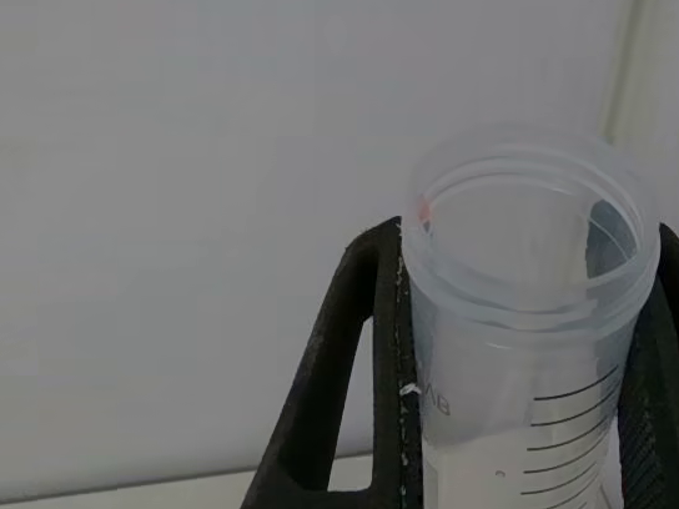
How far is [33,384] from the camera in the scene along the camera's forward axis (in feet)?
1.228

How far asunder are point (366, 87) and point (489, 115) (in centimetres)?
5.2

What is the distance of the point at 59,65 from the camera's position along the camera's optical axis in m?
0.287

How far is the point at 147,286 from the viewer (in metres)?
0.350

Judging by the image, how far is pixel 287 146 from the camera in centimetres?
31.8

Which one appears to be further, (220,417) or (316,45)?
(220,417)

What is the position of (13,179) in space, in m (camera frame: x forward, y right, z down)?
(0.311, -0.116, -0.027)

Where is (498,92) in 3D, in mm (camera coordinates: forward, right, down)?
(316, 63, -63)

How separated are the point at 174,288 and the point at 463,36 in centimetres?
15.8

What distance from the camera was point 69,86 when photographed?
0.292m

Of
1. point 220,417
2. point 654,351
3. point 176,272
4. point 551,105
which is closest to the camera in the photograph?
point 654,351

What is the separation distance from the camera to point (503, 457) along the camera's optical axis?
152mm

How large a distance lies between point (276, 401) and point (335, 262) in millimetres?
88

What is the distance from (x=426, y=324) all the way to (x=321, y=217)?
19.9cm

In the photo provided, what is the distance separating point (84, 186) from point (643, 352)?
0.782 feet

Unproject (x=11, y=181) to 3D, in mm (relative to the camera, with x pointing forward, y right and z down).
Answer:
(311, -117, -26)

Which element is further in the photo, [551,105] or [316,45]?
[551,105]

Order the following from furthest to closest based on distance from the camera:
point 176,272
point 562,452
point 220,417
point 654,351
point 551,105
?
point 220,417
point 176,272
point 551,105
point 562,452
point 654,351

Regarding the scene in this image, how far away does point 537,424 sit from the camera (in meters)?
0.146

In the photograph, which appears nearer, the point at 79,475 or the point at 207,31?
the point at 207,31

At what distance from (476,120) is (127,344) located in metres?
0.179

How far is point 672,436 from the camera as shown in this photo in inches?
4.46

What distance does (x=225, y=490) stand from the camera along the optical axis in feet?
1.368
